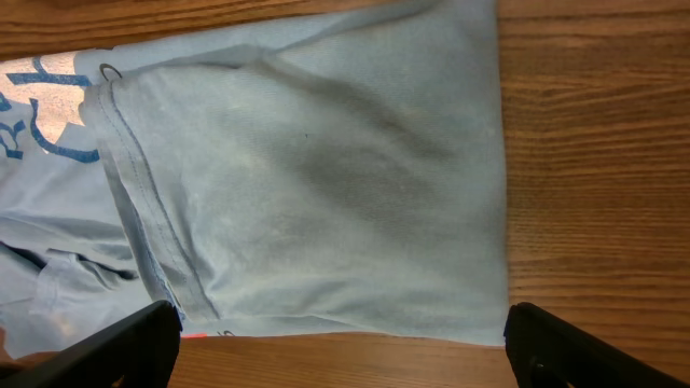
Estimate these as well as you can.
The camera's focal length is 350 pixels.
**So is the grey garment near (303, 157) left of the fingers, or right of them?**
left

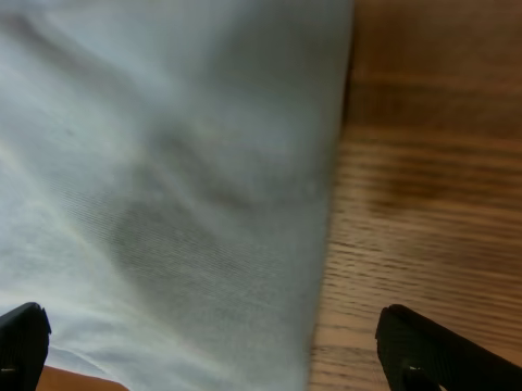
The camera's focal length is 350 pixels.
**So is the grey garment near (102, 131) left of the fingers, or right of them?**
left

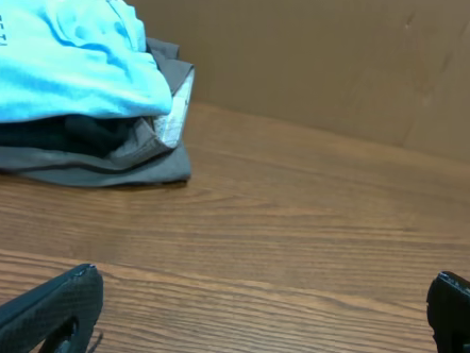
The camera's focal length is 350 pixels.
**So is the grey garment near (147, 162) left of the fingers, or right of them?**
left

